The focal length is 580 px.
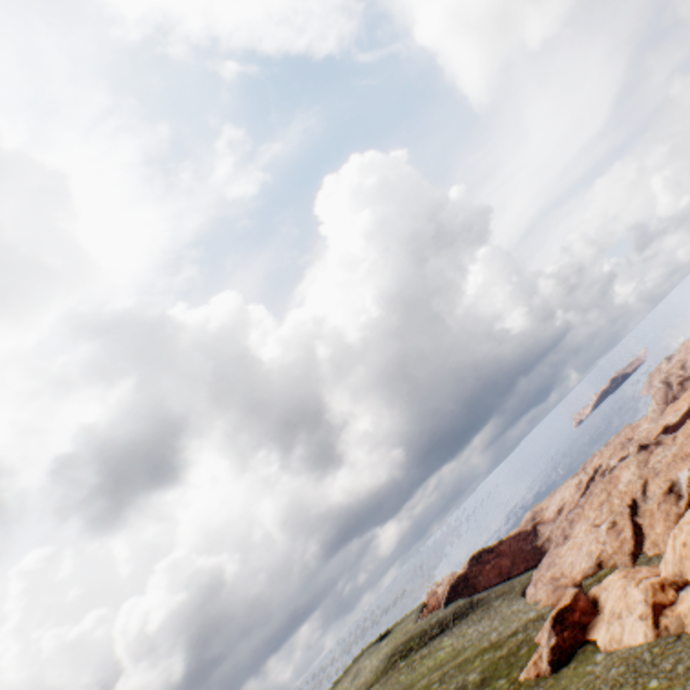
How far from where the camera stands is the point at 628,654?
144 feet

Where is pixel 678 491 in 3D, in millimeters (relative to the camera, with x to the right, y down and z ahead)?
(39512, 17078, 65644)

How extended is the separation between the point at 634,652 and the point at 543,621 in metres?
24.0

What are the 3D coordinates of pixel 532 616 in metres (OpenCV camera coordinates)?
(22.98, 31.56, 70.95)

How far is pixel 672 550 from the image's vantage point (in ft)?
170

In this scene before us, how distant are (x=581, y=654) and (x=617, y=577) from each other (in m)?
8.56

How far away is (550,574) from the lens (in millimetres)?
80970

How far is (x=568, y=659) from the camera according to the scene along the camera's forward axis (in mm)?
52549

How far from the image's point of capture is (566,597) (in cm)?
6340

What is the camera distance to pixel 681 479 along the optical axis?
66571 millimetres

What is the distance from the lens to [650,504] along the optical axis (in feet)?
239

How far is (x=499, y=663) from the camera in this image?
199 feet

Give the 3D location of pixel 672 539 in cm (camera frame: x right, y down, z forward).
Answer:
(3064, 1777, 5230)

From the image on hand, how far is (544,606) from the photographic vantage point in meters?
71.3
